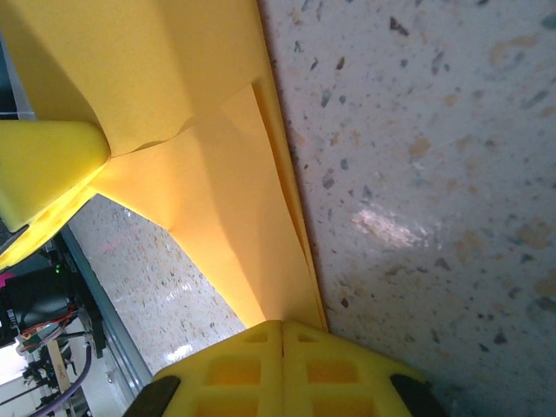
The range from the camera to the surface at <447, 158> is 52 millimetres.
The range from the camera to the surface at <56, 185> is 107 millimetres.
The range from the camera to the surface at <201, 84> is 92 millimetres.
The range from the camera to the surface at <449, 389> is 61 millimetres.
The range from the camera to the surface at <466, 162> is 50 millimetres.
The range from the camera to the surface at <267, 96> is 78 millimetres.
